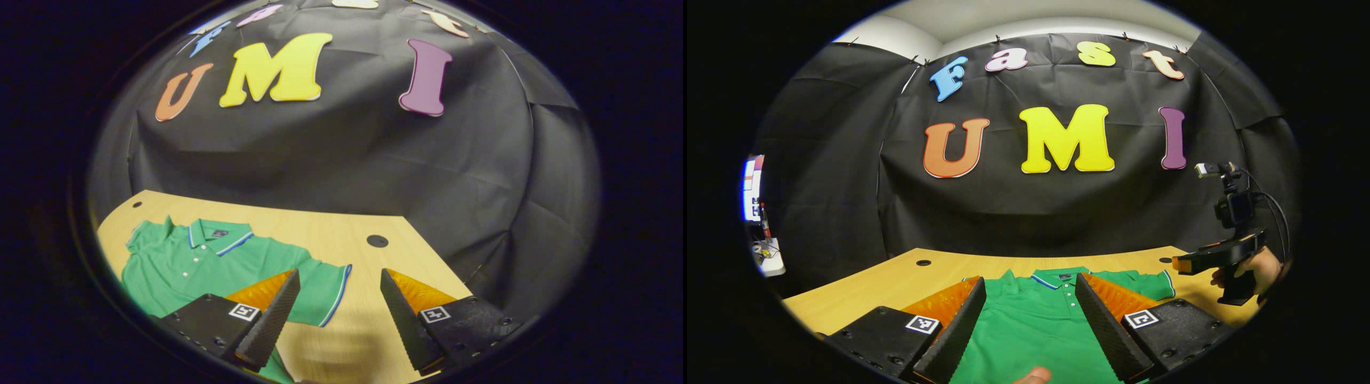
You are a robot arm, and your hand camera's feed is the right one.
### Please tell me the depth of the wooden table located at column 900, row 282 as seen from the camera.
12.4in

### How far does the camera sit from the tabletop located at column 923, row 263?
18.3in

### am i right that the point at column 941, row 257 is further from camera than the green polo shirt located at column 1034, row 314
yes

